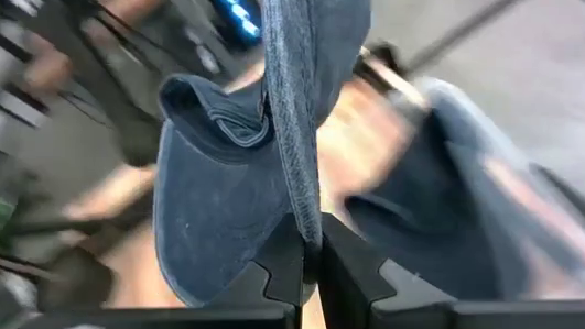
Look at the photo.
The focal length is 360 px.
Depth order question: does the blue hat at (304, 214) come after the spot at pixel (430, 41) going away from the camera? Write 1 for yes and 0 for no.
0
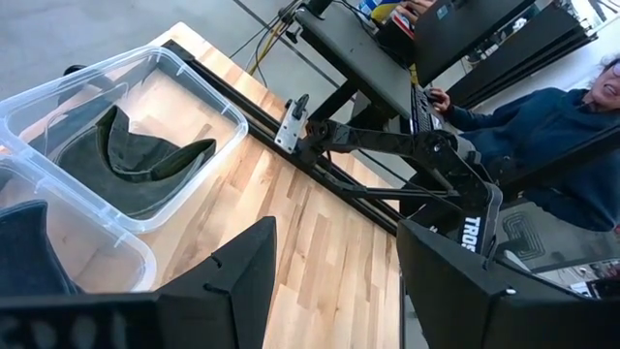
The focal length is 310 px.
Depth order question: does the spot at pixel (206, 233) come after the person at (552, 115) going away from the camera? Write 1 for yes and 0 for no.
0
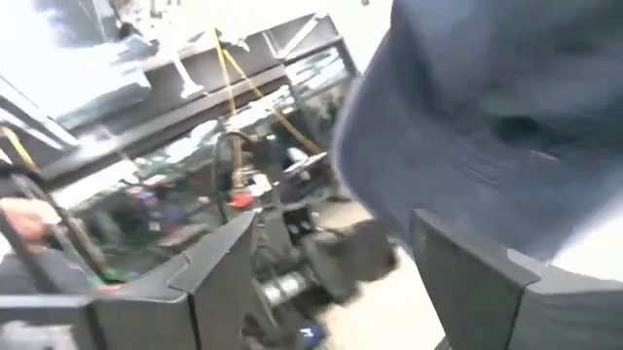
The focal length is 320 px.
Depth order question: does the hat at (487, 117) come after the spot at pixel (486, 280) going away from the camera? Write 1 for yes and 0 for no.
1
